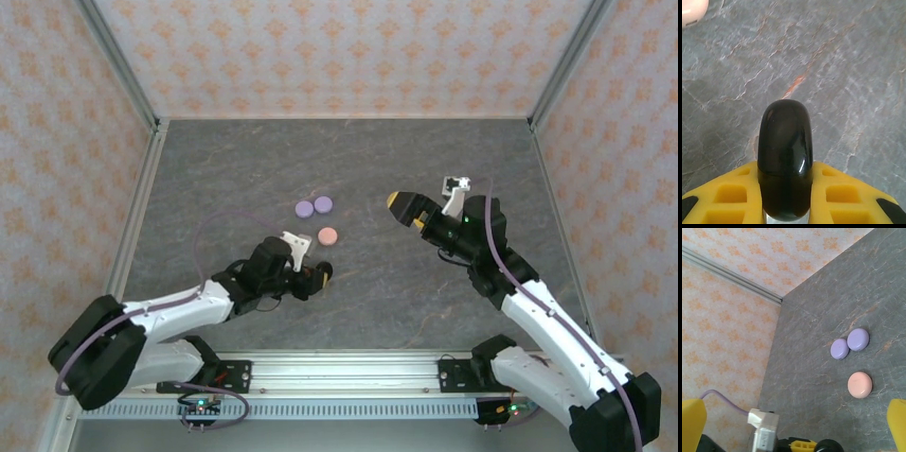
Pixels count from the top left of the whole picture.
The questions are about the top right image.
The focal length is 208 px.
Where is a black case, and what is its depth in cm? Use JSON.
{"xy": [784, 145], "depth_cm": 7.0}
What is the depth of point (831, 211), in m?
0.057
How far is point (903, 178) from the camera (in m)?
0.218
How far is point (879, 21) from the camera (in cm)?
27.0
